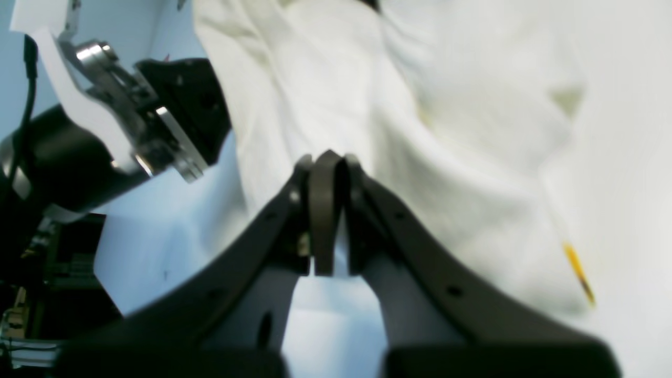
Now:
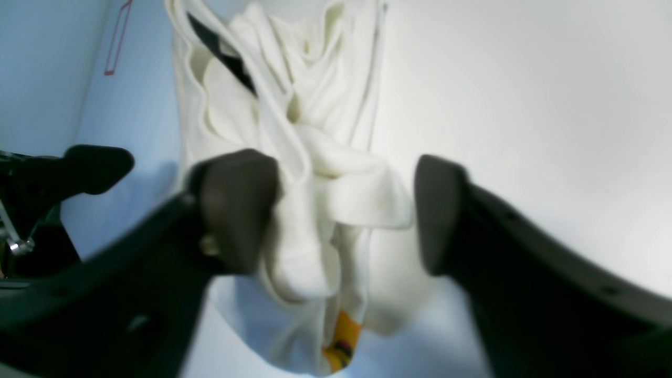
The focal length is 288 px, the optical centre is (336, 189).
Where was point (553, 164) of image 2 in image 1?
out of view
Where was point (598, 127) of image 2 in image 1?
out of view
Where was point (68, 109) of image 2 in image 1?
hidden
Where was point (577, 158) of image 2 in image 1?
out of view
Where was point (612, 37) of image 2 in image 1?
out of view
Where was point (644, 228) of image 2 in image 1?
out of view
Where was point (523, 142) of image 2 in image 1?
[656, 30]
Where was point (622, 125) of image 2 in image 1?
out of view
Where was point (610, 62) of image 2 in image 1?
out of view
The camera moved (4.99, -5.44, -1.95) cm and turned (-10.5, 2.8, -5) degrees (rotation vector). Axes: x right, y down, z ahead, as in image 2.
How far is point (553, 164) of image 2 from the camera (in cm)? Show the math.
Match in image 1: out of view, so can't triangulate
Estimated depth ≈ 12.2 cm
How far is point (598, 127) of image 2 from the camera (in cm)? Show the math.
Match in image 1: out of view, so can't triangulate
Estimated depth ≈ 11.5 cm
